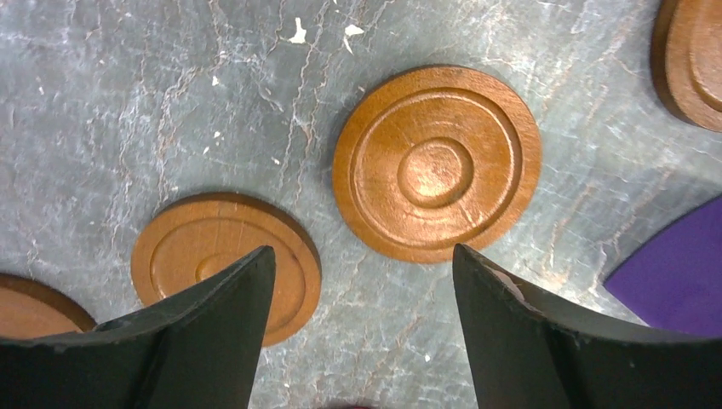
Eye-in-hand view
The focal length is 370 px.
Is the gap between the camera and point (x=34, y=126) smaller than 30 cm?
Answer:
yes
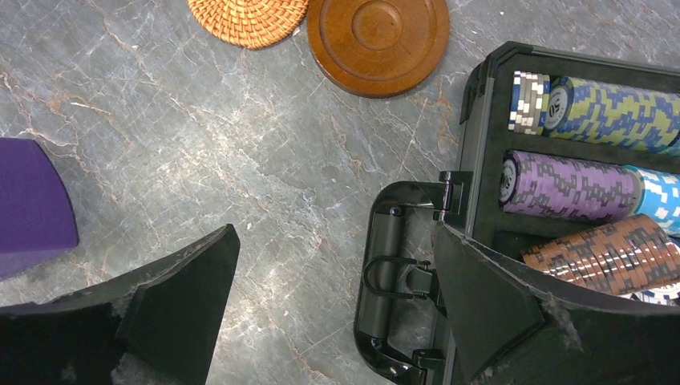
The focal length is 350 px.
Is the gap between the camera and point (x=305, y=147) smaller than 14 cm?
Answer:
no
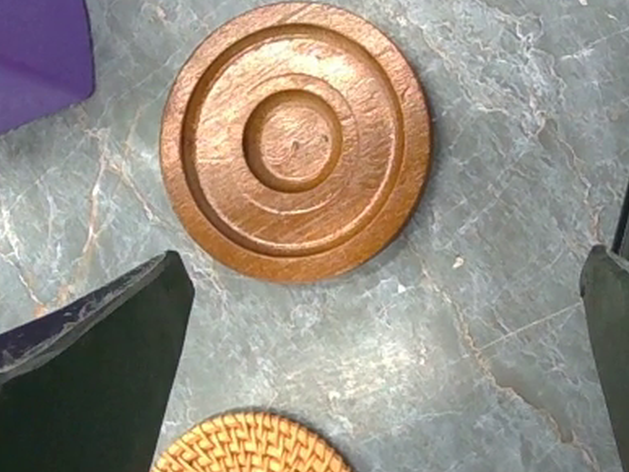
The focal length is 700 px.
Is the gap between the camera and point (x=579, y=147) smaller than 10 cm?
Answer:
no
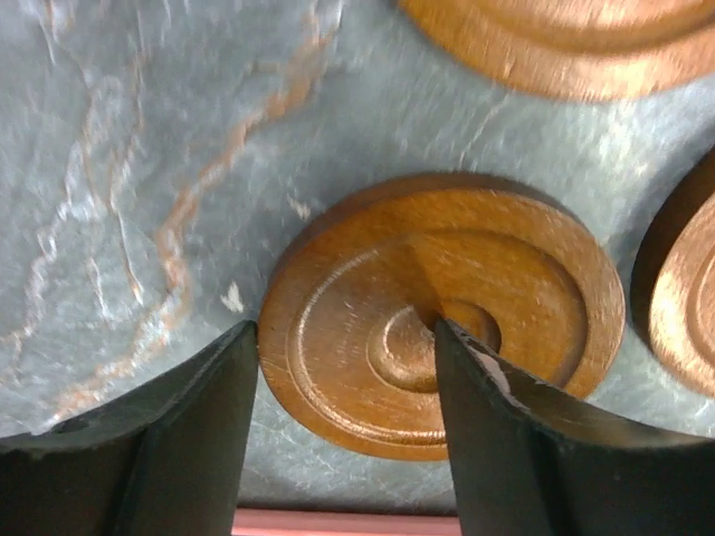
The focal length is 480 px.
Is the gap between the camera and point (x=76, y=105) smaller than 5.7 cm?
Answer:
no
